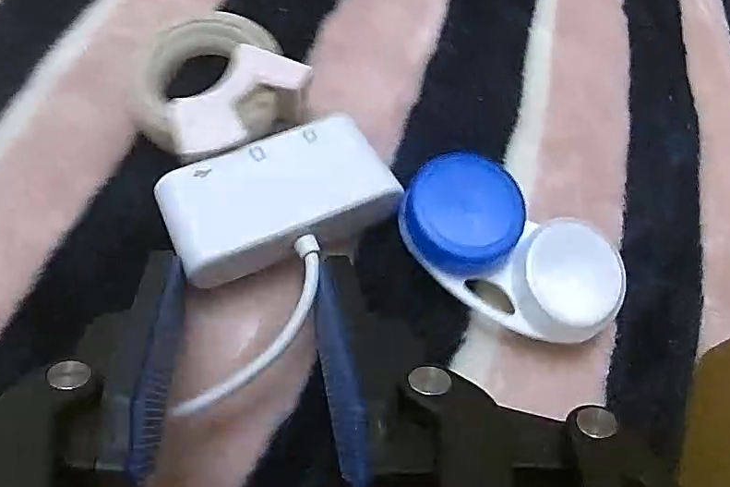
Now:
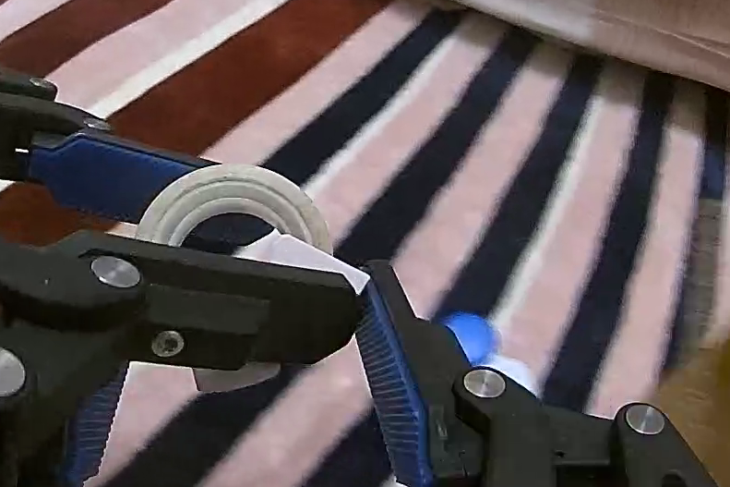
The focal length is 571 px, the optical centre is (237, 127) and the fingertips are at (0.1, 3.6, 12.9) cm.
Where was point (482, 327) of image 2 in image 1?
[493, 171]
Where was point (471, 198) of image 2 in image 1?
out of view
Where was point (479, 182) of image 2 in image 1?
out of view
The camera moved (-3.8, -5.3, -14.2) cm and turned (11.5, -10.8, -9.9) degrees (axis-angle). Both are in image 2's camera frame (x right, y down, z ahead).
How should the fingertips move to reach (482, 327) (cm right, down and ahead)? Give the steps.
In image 1: (493, 171)
Lens distortion: too large to triangulate
Depth ≈ 24.6 cm
Right of the camera ≈ 11.9 cm
Down from the camera ≈ 9.7 cm
Offset = (right, down, depth) - fingertips = (11.9, 9.7, 24.6) - (0.1, 3.6, 12.9) = (11.8, 6.1, 11.7) cm
Between the fingers? no
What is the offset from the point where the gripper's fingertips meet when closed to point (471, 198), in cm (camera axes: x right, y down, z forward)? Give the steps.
In image 1: out of view, so can't triangulate
Depth ≈ 33.0 cm
Right of the camera ≈ 14.5 cm
Down from the camera ≈ 4.4 cm
Offset = (right, down, depth) - fingertips = (14.5, 4.4, 33.0) - (0.1, 3.6, 12.9) = (14.4, 0.8, 20.1) cm
Between the fingers? no
